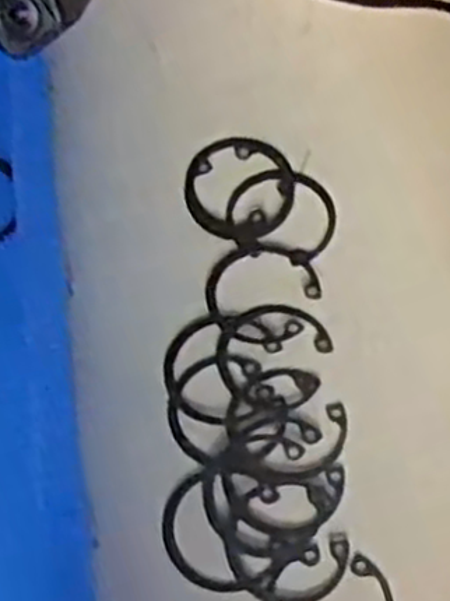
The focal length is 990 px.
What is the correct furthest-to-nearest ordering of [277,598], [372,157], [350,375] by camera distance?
[372,157]
[350,375]
[277,598]

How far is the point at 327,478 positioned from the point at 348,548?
0.021 m

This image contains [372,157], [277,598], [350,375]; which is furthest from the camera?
[372,157]

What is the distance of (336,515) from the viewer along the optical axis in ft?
0.937

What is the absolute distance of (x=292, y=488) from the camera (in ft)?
0.944

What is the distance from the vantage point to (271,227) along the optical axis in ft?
1.075

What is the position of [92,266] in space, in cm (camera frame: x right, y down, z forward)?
(-4.3, -1.1, 32.0)

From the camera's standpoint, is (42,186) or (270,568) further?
(42,186)

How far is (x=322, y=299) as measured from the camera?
31.6 centimetres

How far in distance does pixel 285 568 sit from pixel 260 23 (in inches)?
7.70

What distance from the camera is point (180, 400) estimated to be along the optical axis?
30.2 cm

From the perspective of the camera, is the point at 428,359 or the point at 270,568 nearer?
the point at 270,568

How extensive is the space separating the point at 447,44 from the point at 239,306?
0.127 metres

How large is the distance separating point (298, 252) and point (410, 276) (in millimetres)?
37

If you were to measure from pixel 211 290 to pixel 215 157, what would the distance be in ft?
0.164

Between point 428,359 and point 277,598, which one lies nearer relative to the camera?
point 277,598

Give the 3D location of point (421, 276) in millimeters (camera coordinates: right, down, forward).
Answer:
(63, -8, 321)

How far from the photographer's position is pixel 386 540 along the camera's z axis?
28.3 cm

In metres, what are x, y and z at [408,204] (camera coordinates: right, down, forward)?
(0.061, -0.032, 0.333)

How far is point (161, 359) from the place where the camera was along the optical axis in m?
0.308

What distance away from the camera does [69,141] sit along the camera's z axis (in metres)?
0.337

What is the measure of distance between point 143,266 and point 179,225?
0.019 metres

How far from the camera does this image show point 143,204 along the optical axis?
329 mm
